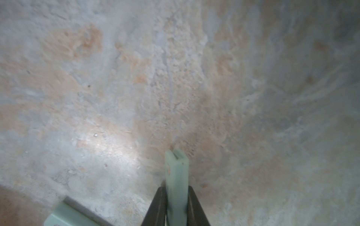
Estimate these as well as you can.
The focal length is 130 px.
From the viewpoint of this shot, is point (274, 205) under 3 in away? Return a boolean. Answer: False
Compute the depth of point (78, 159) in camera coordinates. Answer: 3.7 in.
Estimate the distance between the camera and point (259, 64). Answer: 3.1 in.
